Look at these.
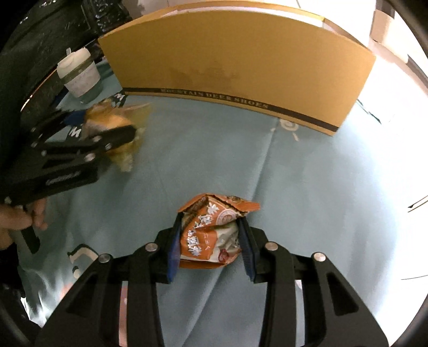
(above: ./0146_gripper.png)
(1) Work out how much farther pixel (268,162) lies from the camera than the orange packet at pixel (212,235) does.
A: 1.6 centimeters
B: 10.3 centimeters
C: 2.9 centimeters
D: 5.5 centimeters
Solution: D
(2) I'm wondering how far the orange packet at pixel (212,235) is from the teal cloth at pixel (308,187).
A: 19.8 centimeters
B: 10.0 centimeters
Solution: B
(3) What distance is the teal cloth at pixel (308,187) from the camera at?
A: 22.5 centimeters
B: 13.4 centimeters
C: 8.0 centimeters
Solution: B
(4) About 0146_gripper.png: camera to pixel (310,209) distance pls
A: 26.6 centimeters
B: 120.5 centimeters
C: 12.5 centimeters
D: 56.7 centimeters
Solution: C
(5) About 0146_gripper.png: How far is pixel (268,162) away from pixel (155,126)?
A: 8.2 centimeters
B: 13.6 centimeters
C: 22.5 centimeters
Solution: B
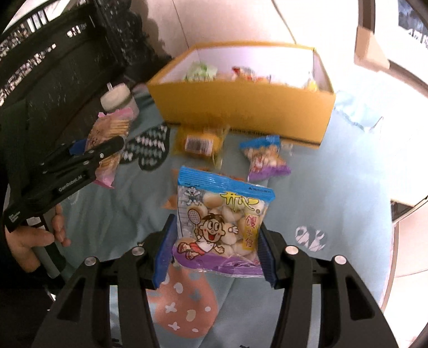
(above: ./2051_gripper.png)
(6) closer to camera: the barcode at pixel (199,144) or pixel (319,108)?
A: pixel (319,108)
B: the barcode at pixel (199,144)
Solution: A
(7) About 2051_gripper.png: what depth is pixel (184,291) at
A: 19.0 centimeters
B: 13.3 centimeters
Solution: A
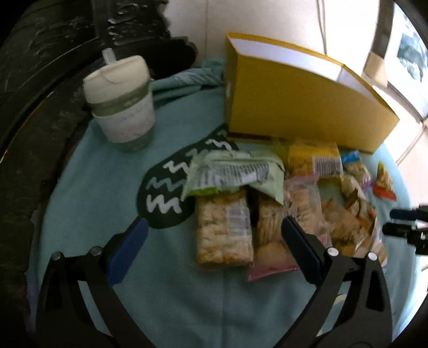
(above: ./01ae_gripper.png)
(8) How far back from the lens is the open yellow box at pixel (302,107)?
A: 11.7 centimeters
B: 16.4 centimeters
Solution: B
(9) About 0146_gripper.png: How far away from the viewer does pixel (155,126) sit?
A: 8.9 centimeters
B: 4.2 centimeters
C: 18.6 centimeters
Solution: C
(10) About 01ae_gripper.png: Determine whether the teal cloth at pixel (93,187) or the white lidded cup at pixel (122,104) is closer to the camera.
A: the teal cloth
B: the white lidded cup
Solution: B
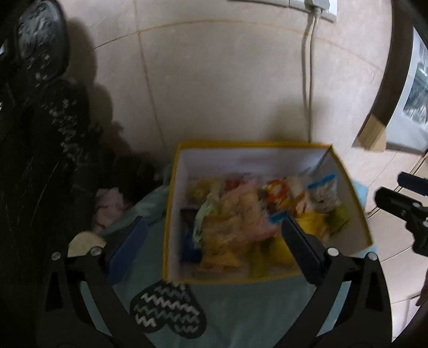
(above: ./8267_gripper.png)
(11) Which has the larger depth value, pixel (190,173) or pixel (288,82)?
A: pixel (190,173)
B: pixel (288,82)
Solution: A
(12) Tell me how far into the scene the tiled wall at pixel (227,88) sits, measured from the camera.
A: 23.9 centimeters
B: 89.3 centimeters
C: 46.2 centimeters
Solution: A
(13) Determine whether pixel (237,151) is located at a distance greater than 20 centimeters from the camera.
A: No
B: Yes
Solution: B
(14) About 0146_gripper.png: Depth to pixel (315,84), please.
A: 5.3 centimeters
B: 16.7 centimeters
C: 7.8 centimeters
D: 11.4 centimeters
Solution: D
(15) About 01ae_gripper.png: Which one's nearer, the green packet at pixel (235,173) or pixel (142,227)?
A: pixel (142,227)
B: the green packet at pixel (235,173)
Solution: A
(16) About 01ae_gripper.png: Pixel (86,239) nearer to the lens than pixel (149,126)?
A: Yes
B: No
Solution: A
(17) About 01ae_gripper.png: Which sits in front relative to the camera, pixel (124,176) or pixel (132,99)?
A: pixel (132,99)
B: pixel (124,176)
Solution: A
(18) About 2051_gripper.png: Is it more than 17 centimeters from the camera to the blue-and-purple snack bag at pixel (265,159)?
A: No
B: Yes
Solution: B
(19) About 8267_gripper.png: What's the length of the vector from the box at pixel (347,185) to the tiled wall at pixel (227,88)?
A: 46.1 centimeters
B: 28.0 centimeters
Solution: B
